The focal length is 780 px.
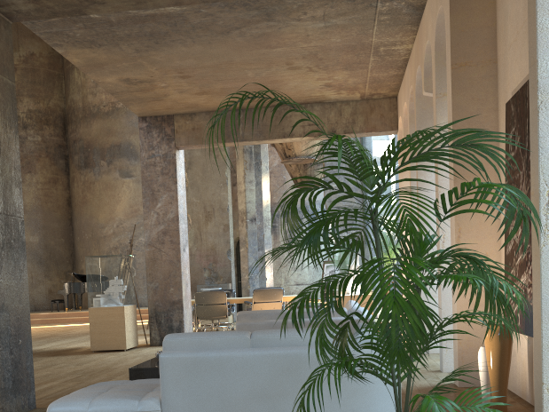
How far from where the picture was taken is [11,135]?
6.54 metres

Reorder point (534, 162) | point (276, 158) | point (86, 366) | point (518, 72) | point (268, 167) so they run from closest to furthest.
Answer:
point (534, 162) < point (518, 72) < point (86, 366) < point (268, 167) < point (276, 158)

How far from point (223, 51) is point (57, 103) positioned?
20.4 m

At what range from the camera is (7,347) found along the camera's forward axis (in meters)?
6.02

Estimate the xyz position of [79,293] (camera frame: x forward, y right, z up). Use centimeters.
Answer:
(2630, -668, -294)

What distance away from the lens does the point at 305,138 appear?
13.3 m

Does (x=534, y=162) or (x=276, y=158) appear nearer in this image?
(x=534, y=162)

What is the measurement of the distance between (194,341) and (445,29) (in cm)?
420

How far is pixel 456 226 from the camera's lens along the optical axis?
6.93m

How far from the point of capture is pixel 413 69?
33.9 feet

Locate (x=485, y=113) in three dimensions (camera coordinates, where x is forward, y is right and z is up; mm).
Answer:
(7007, 1793, 765)

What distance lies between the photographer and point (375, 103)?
13086 mm

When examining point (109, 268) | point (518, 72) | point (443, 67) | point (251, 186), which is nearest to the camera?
point (518, 72)

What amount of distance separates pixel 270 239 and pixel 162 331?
1113 cm

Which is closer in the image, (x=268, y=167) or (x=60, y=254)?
(x=268, y=167)

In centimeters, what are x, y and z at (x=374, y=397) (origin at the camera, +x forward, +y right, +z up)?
(422, 56, -104)

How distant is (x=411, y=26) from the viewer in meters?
9.55

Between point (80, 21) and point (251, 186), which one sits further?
point (251, 186)

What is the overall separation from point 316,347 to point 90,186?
2504 centimetres

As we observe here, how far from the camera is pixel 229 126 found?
13.3 metres

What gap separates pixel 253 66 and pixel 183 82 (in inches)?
45.7

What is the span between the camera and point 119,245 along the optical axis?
26936 millimetres

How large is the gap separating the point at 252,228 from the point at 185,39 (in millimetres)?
10115
